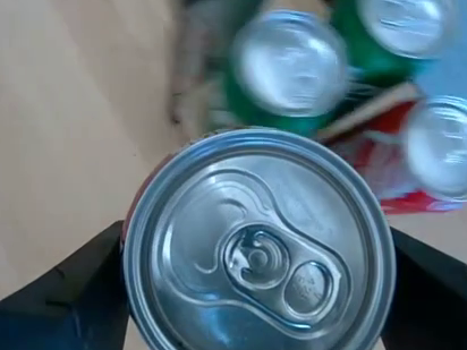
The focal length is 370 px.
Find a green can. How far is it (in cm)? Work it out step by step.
Pixel: (285, 76)
Edges: (228, 60), (348, 81)
Size in pixels = sqrt((348 - 228)^2 + (81 - 60)^2) = 122 px
Actual size: about 6.0 cm
Distance = focal length * actual size / size in pixels = 370 * 6.0 / 122 = 18.2 cm
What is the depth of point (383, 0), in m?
0.190
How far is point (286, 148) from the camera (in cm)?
8.1
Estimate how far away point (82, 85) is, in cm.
33.1
